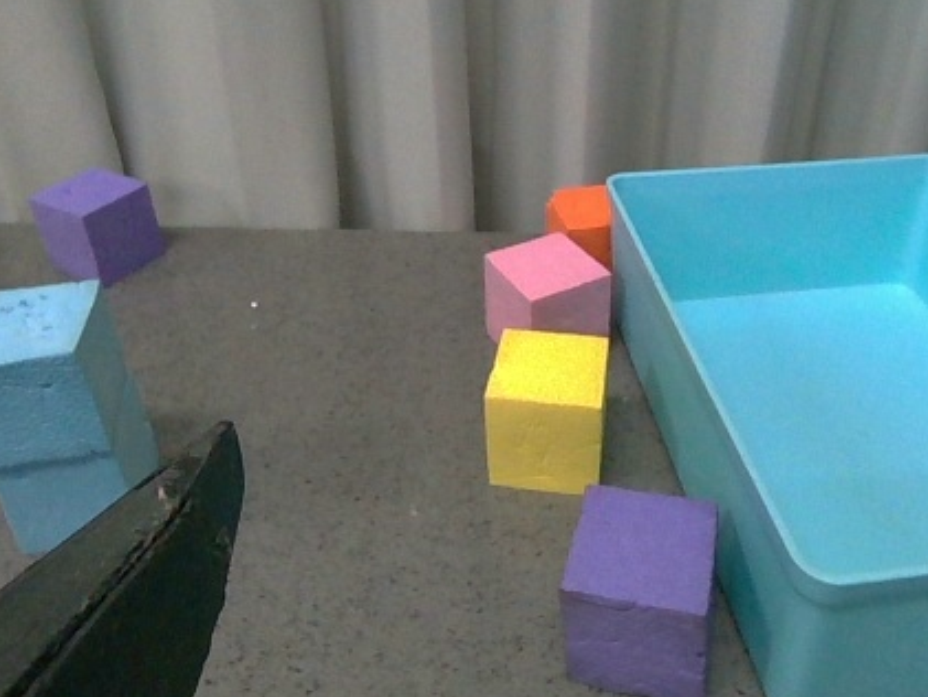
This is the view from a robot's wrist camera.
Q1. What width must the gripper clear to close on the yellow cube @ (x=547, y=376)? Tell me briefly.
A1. It's about 0.058 m across.

